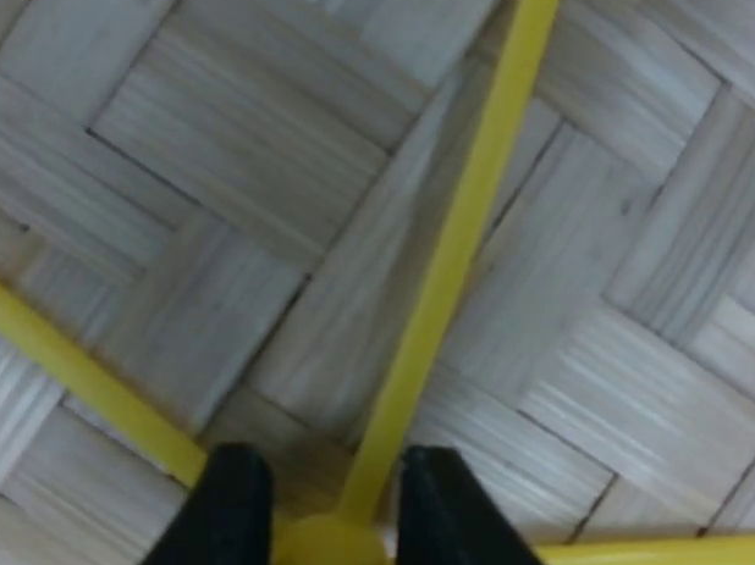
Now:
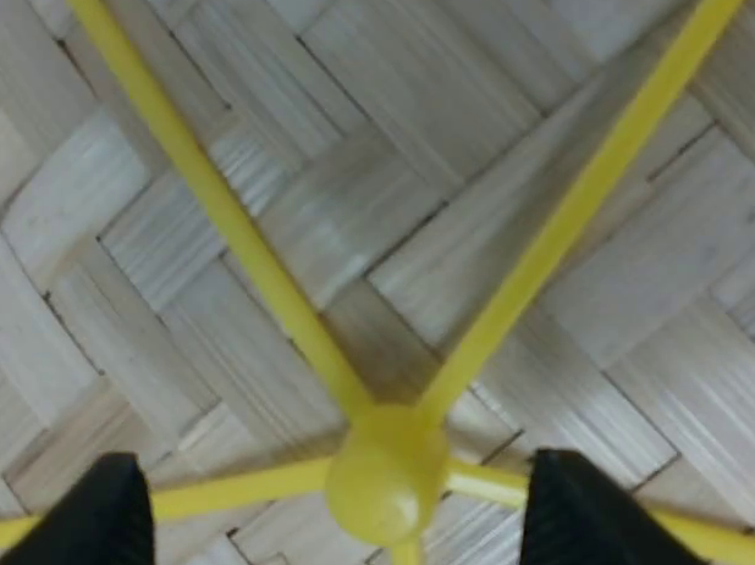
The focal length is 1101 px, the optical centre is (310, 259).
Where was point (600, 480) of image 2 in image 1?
on the gripper
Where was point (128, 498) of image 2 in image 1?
on the gripper
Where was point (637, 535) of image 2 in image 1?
on the gripper
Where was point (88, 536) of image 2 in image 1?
on the gripper
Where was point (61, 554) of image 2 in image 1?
on the gripper
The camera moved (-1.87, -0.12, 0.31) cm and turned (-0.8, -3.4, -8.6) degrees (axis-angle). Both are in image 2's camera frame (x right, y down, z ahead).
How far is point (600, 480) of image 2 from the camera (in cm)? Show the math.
Same point in image 1: it moves with the camera, so can't triangulate
Estimated depth ≈ 10.7 cm
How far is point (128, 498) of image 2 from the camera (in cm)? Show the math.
Same point in image 1: it moves with the camera, so can't triangulate
Estimated depth ≈ 10.6 cm
